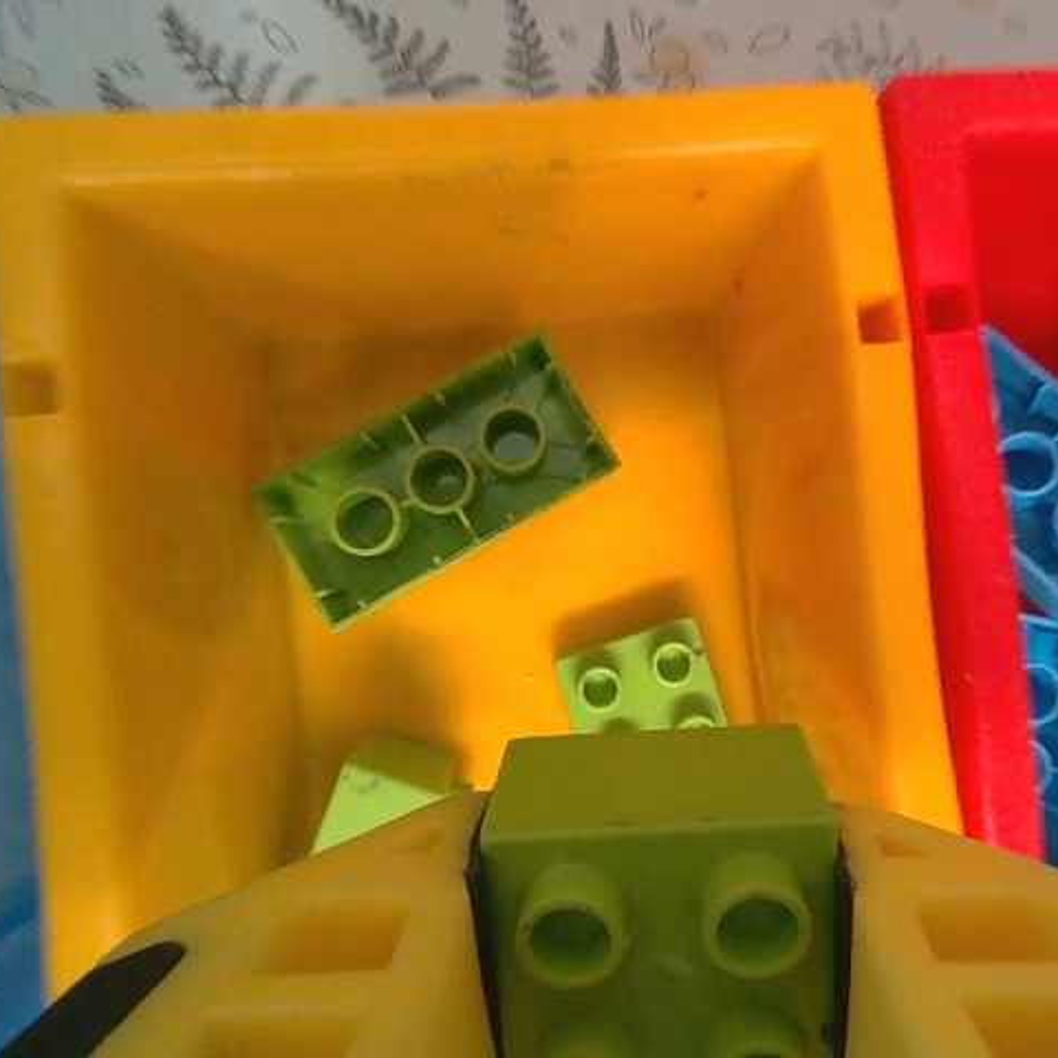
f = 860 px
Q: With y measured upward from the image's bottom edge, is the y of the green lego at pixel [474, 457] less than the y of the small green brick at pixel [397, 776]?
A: no
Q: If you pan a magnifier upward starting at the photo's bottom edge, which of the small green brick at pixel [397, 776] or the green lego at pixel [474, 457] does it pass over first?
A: the small green brick
